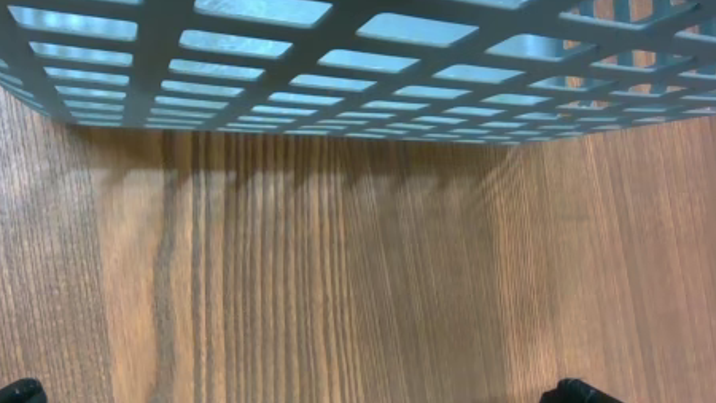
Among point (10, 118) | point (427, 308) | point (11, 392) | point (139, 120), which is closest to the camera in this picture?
point (11, 392)

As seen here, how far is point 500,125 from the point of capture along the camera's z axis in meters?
0.274

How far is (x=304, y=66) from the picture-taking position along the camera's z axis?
154mm

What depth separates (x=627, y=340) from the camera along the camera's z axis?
0.450 meters

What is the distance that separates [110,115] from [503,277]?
29.6cm

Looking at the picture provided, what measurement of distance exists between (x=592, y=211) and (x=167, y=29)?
1.333 feet

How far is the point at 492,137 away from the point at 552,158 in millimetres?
136

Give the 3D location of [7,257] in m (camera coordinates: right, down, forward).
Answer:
(-0.186, 0.029, 0.253)

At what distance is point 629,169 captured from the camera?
1.549 ft

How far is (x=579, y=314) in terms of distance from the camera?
1.405 ft

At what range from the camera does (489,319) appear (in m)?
0.387

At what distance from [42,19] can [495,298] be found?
13.66 inches

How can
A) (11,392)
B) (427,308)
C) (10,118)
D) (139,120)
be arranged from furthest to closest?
(427,308), (10,118), (139,120), (11,392)

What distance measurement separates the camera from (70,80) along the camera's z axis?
0.537ft

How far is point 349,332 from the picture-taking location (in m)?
0.336

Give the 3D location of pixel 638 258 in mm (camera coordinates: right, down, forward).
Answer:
(239, 50, 466)

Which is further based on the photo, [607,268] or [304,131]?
[607,268]

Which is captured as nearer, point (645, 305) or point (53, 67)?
point (53, 67)

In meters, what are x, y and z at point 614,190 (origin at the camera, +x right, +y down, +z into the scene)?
(0.215, -0.009, 0.461)

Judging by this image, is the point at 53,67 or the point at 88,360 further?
the point at 88,360

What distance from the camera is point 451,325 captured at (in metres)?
0.372

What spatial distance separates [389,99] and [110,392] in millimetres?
217

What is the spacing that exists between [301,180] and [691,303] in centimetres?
38.4
